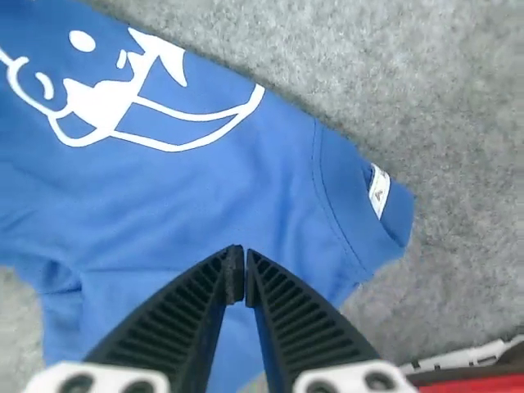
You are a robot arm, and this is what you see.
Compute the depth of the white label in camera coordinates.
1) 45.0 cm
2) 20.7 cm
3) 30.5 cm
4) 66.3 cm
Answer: 2
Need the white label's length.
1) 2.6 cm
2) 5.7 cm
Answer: 1
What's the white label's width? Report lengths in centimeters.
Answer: 1.2 cm
